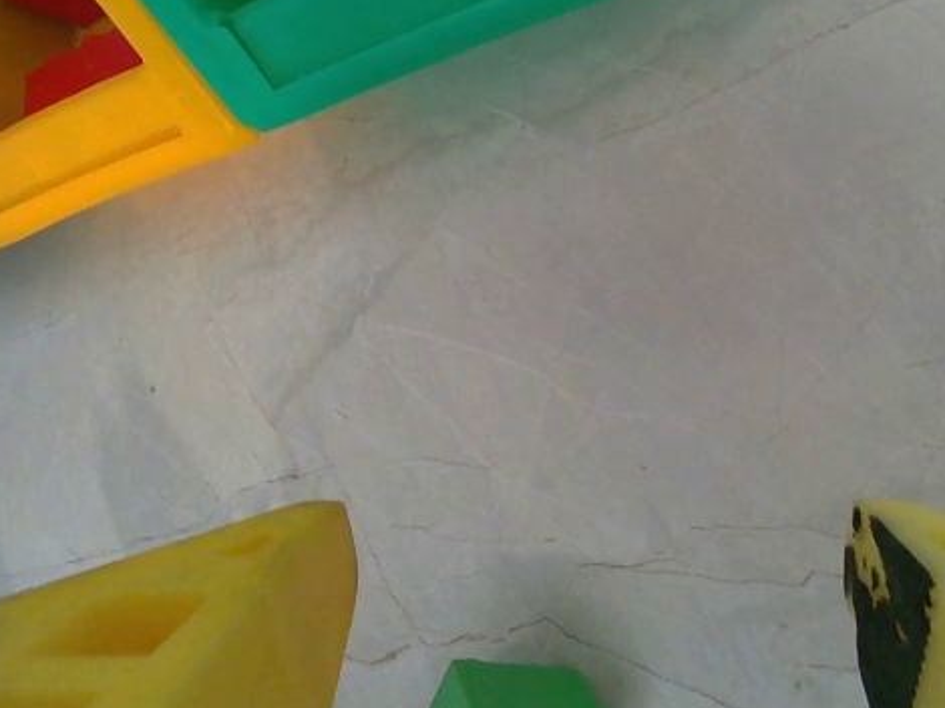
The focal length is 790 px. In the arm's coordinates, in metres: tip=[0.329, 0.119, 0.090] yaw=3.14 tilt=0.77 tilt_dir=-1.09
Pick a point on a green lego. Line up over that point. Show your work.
Green lego: pixel (481, 692)
Going straight down, the gripper lands at: (756, 484)
Error right in the picture ≈ -0.050 m
Error up in the picture ≈ -0.039 m
Picture right, in the arm's axes = (cos(yaw), sin(yaw)) = (cos(3.14), sin(3.14)) = (-1.000, 0.002)
Picture up, in the arm's axes = (-sin(yaw), cos(yaw)) = (-0.002, -1.000)
Move = error right * picture right + error up * picture up = -0.050 * (-1.000, 0.002) + (-0.039) * (-0.002, -1.000) = (0.050, 0.039) m
Target = tip + move = (0.329, 0.119) + (0.050, 0.039) = (0.379, 0.158) m
Distance to move = sqrt(0.050^2 + 0.039^2) = 0.063 m
Lined up before the move (within 0.02 m)? 0.063 >= 0.02, so no
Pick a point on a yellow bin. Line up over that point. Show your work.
Yellow bin: pixel (25, 171)
Going straight down, the gripper lands at: (756, 484)
Error right in the picture ≈ -0.196 m
Error up in the picture ≈ 0.083 m
Picture right, in the arm's axes = (cos(yaw), sin(yaw)) = (cos(3.14), sin(3.14)) = (-1.000, 0.002)
Picture up, in the arm's axes = (-sin(yaw), cos(yaw)) = (-0.002, -1.000)
Move = error right * picture right + error up * picture up = -0.196 * (-1.000, 0.002) + 0.083 * (-0.002, -1.000) = (0.196, -0.083) m
Target = tip + move = (0.329, 0.119) + (0.196, -0.083) = (0.525, 0.036) m
Distance to move = sqrt(0.196^2 + (-0.083)^2) = 0.213 m
Lined up before the move (within 0.02 m)? 0.213 >= 0.02, so no
